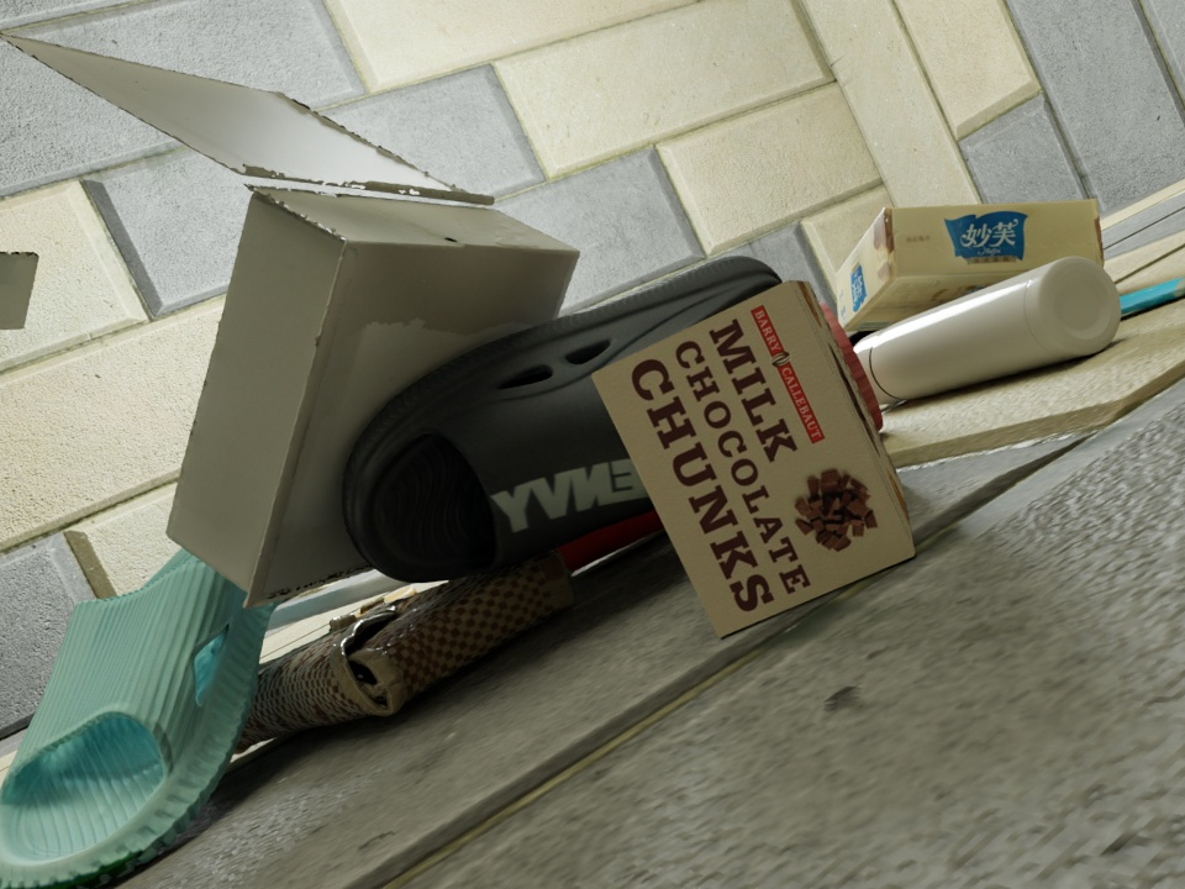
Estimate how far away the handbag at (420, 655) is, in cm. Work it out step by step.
Opposite edges: (243, 725), (570, 580)
Real size across the line of sight ~ 18.0 cm
Apparent size = sqrt((570 - 243)**2 + (725 - 580)**2) = 358 px
Focal length ~ 1130 px
Distance = focal length * real size / apparent size = 1130 * 18.0 / 358 = 56.8 cm
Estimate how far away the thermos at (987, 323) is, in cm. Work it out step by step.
Opposite edges: (869, 376), (1118, 292)
Real size across the line of sight ~ 16.0 cm
Apparent size = sqrt((1118 - 869)**2 + (376 - 292)**2) = 263 px
Distance = focal length * real size / apparent size = 1130 * 16.0 / 263 = 68.7 cm
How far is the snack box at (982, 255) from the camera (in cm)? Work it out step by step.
Opposite edges: (837, 282), (1098, 204)
Real size across the line of sight ~ 21.1 cm
Apparent size = sqrt((1098 - 837)**2 + (282 - 204)**2) = 272 px
Distance = focal length * real size / apparent size = 1130 * 21.1 / 272 = 87.7 cm
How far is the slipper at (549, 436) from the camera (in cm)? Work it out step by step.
Opposite edges: (355, 445), (781, 282)
Real size across the line of sight ~ 21.7 cm
Apparent size = sqrt((781 - 355)**2 + (445 - 282)**2) = 456 px
Distance = focal length * real size / apparent size = 1130 * 21.7 / 456 = 53.8 cm
